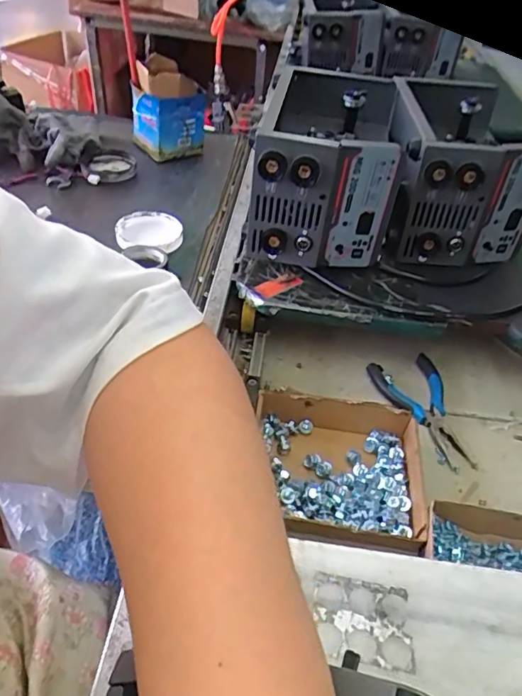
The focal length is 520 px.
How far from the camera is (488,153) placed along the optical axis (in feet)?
2.009

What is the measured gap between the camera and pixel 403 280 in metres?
0.668

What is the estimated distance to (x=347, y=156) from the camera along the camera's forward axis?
582 mm

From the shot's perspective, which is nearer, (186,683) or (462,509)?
(186,683)

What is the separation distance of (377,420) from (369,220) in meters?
0.240

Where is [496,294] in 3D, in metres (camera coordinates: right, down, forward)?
(0.293, -0.067, 0.651)

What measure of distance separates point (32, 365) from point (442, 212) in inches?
22.57

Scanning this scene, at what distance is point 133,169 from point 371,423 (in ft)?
1.812

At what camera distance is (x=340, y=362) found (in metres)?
0.658

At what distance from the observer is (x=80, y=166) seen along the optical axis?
0.808 meters

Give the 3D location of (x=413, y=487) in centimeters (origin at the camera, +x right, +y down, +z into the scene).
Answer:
(15.7, 14.3, 53.5)

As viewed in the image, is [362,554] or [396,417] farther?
[396,417]

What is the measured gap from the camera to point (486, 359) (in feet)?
2.202

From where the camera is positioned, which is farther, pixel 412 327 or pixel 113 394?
pixel 412 327

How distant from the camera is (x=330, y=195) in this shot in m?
0.601

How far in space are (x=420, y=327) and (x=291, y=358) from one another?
161mm

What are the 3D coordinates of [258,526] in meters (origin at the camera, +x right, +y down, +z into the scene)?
(-0.001, 0.059, 0.171)

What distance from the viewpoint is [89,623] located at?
441mm

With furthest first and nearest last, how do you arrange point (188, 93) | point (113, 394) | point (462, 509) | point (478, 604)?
point (188, 93), point (462, 509), point (478, 604), point (113, 394)

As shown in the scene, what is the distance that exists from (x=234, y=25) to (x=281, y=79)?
1169 millimetres

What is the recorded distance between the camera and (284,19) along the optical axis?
4.917 feet

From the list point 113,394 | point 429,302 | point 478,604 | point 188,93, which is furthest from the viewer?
point 188,93

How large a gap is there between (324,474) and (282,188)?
1.073 feet
